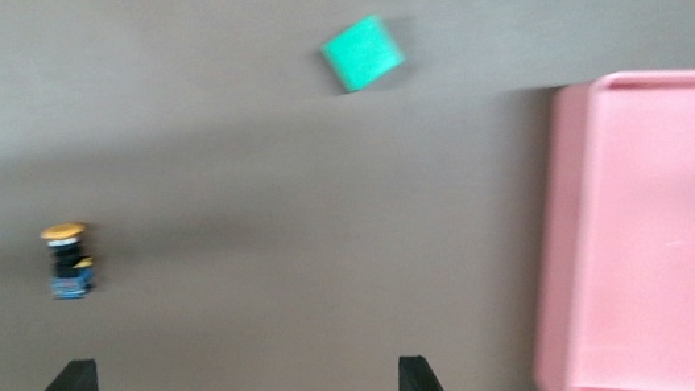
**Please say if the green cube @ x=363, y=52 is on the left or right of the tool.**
Right.

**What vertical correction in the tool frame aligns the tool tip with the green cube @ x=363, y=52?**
Up by 13.6 centimetres.

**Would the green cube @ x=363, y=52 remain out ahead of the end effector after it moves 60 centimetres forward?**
No.

